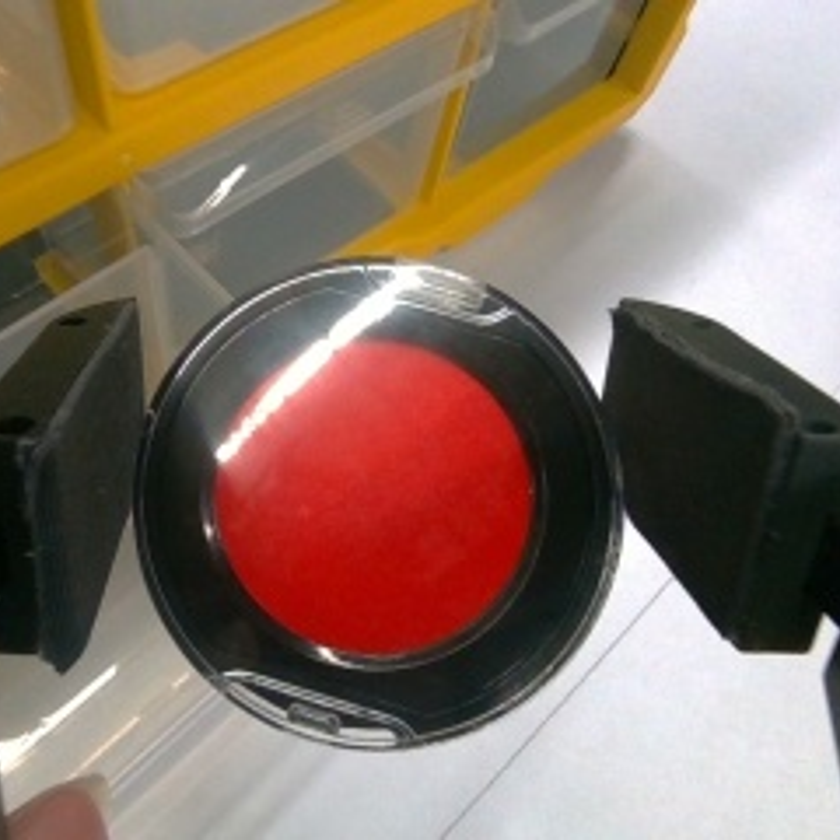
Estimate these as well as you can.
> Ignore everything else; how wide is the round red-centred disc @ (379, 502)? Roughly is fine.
~3 cm
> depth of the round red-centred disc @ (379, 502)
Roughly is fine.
~9 cm
